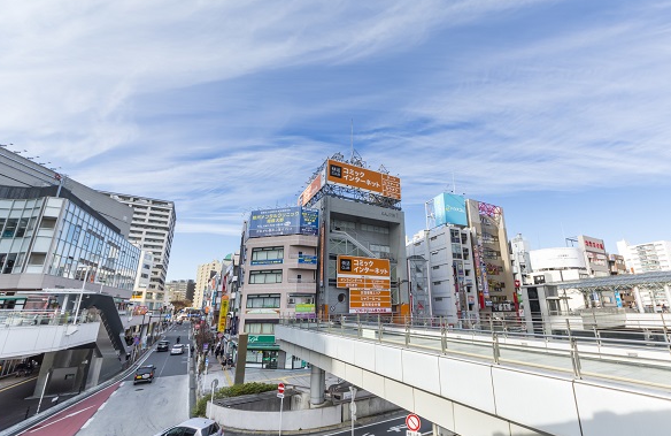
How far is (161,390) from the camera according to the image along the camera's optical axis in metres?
27.0

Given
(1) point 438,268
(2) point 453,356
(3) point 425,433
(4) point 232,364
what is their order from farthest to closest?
(1) point 438,268
(4) point 232,364
(3) point 425,433
(2) point 453,356

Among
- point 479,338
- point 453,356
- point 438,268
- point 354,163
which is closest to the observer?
point 453,356

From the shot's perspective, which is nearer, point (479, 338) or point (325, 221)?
point (479, 338)

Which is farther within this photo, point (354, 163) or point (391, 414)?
point (354, 163)

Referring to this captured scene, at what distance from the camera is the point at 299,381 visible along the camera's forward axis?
31.0 metres

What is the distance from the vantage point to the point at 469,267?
190 ft

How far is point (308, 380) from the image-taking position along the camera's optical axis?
3159 centimetres

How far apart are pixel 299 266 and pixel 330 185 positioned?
12.7 meters

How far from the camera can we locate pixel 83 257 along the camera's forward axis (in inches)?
1570

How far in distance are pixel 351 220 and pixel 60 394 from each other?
36742mm

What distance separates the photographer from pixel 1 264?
31.4 metres

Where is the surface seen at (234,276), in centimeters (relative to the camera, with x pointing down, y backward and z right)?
(1080, -5614, -1843)

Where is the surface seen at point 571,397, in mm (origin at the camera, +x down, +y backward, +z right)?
(3434, -5885, 4523)

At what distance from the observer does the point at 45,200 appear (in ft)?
111

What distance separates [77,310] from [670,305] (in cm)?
7088

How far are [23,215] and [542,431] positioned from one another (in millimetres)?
46767

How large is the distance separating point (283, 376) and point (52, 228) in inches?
1178

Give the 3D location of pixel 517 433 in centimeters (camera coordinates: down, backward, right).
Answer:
(498, -712, 422)

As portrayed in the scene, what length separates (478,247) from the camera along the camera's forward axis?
60097 mm

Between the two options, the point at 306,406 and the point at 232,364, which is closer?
the point at 306,406

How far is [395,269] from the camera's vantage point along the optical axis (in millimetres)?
47773

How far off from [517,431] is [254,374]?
32.9 metres
